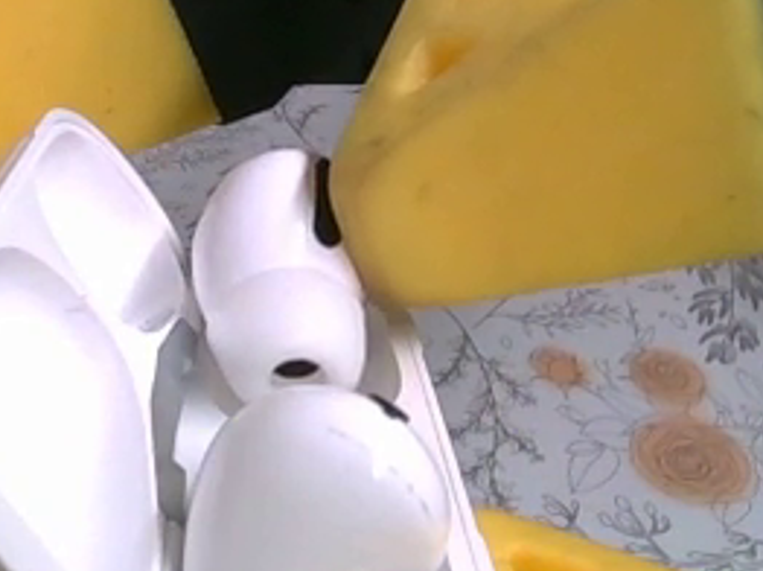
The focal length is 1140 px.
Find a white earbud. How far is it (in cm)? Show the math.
Location: (315, 540)
Opposite edges: (184, 547), (447, 547)
Apparent size = 447 − 184 = 263 px
True size ≈ 1.6 cm
Depth = focal length × true size / apparent size = 1140 × 1.6 / 263 = 6.9 cm
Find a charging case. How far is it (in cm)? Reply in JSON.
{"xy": [16, 432], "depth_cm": 6.6}
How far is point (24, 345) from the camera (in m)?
0.07
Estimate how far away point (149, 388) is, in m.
0.08
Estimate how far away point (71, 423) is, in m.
0.07
